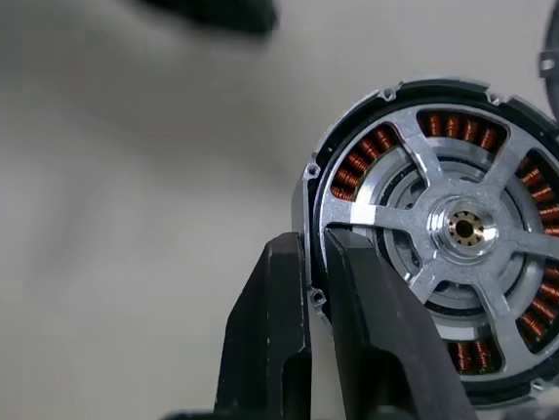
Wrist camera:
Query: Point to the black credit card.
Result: no black credit card in view
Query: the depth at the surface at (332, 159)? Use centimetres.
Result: 10.2
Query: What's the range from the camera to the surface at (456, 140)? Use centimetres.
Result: 10.4
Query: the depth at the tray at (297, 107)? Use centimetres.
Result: not in frame
